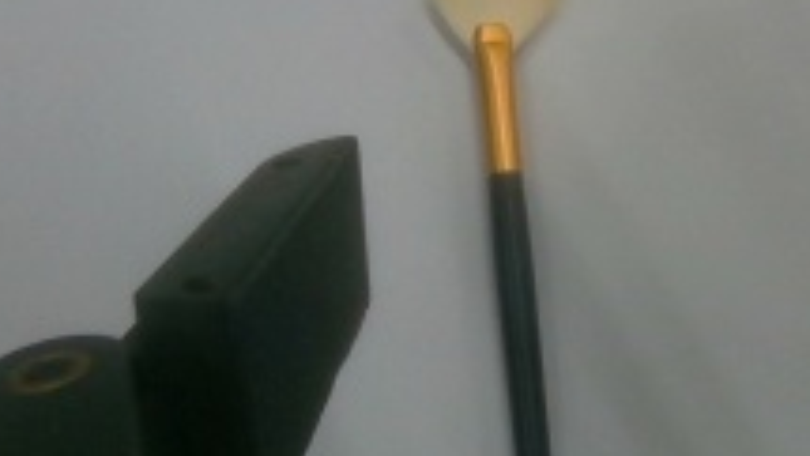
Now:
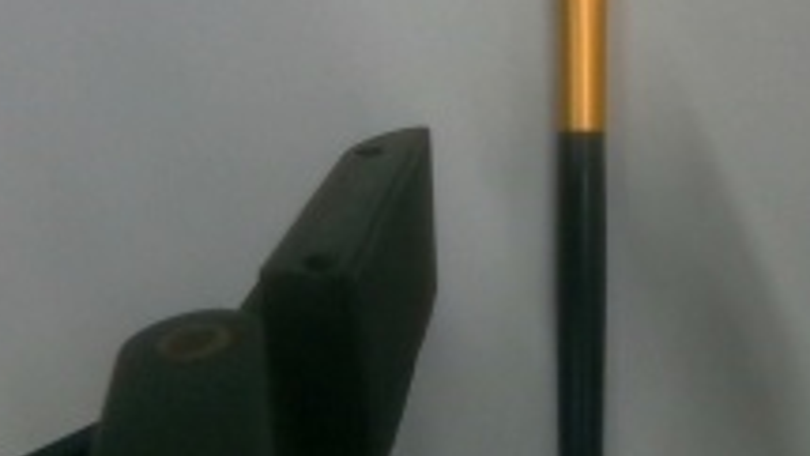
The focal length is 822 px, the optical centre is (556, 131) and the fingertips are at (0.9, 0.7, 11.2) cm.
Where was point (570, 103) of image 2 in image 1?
[494, 157]
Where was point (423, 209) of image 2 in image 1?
[348, 219]
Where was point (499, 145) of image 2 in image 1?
[440, 197]
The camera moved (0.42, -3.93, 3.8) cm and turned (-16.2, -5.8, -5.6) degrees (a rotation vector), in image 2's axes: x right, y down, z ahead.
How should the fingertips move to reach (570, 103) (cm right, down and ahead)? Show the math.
Same point in image 1: (494, 157)
Lens distortion: small
Corrected for the turn = (494, 157) rotated by (16.2, 5.8, 5.6) degrees = (586, -82)
Shift in y = -82 - 103 = -185 px
Pixels from centre = -82 - 131 = -213 px
Depth = (focal length * move down - pixels from centre * move ahead) / shift = (822 * (-3.93) - (-213) * 3.8) / (-185) = (-3230.46 - (-809.4)) / (-185) = -2421.06 / (-185) = 13.1 cm
Right of the camera = (x - centre x) * depth / focal length = (570 - 556) * 13.1 / 822 = 0.2 cm
Down from the camera = (y - centre y) * depth / focal length = (103 - 131) * 13.1 / 822 = -0.4 cm
From the fingertips = (right, down, depth) - fingertips = (0.2, -0.4, 13.1) - (0.9, 0.7, 11.2) = (-0.7, -1.1, 1.9) cm
If I closed now, would that point be between the fingertips? no
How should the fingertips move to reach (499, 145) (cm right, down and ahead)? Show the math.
Same point in image 1: (440, 197)
Lens distortion: small
Corrected for the turn = (440, 197) rotated by (16.2, 5.8, 5.6) degrees = (529, -45)
Shift in y = -45 - 145 = -190 px
Pixels from centre = -45 - 131 = -176 px
Depth = (focal length * move down - pixels from centre * move ahead) / shift = (822 * (-3.93) - (-176) * 3.8) / (-190) = (-3230.46 - (-668.8)) / (-190) = -2561.66 / (-190) = 13.5 cm
Right of the camera = (x - centre x) * depth / focal length = (499 - 556) * 13.5 / 822 = -0.9 cm
Down from the camera = (y - centre y) * depth / focal length = (145 - 131) * 13.5 / 822 = 0.2 cm
From the fingertips = (right, down, depth) - fingertips = (-0.9, 0.2, 13.5) - (0.9, 0.7, 11.2) = (-1.8, -0.5, 2.3) cm
If I closed now, would that point be between the fingertips? no
